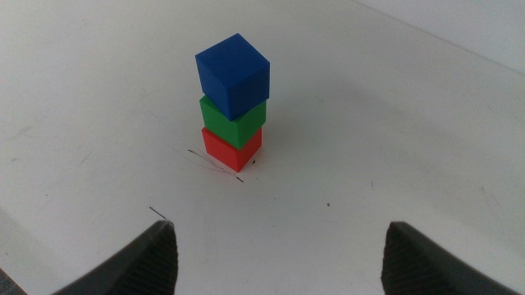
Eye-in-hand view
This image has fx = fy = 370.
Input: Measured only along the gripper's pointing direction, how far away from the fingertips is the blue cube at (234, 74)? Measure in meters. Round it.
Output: 0.23 m
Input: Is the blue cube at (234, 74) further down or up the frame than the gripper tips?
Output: up
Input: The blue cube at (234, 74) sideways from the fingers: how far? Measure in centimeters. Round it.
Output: 3 cm left
